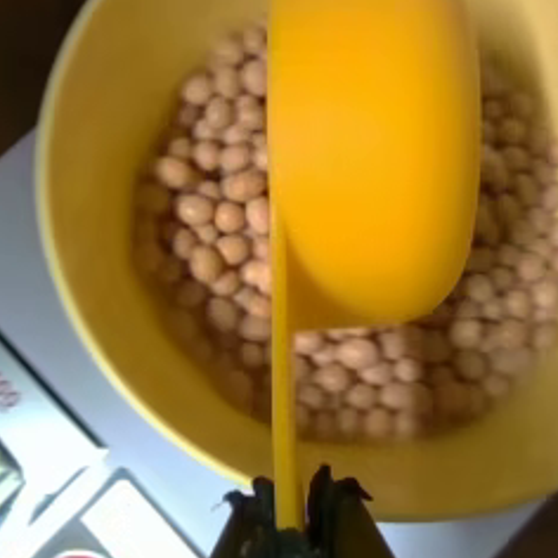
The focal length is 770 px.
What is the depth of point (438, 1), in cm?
11.0
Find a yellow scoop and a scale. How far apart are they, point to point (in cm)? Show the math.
Yellow scoop: pixel (372, 93), depth ≈ 10.4 cm
Scale: pixel (27, 518), depth ≈ 17.6 cm
Offset in the image plane ≈ 10.7 cm
Depth offset = 17.6 - 10.4 = 7.2 cm
Distance = sqrt(offset in the image plane^2 + depth offset^2) = sqrt(10.7^2 + 7.2^2) = 12.9 cm
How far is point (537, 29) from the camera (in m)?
0.15
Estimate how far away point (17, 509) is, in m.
0.18
